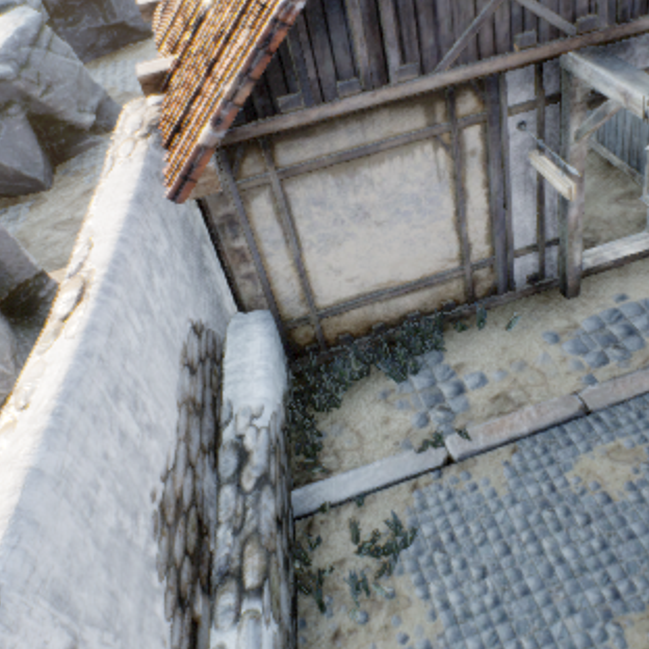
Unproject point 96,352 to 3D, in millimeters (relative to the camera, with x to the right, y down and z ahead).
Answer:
(-1319, 140, 4087)

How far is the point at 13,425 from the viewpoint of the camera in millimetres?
3594

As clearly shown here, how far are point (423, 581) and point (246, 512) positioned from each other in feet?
5.14

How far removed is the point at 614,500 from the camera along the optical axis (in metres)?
5.73

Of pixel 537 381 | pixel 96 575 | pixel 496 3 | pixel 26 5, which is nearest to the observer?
pixel 96 575

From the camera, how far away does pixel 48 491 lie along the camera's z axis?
3.35 meters

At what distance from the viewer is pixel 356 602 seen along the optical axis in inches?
221

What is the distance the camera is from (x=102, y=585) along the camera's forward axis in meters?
3.70

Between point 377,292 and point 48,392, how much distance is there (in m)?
4.16

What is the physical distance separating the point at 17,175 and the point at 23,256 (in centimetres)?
365

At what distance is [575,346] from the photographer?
23.1 ft

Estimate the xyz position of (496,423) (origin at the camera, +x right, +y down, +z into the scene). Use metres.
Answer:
(1.70, 0.94, 6.50)

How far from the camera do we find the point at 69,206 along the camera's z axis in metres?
11.8

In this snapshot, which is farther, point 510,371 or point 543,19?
point 510,371

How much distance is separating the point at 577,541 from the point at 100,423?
12.8 ft

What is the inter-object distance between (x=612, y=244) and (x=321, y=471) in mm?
4497

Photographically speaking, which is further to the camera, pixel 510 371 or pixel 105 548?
pixel 510 371

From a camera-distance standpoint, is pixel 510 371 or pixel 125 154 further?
pixel 510 371

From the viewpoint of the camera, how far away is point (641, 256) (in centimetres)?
777

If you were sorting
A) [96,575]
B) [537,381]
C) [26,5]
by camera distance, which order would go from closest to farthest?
1. [96,575]
2. [537,381]
3. [26,5]

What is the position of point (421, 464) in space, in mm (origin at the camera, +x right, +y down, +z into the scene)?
(934, 1287, 6363)

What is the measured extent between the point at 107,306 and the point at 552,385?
447 cm

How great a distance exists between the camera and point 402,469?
251 inches
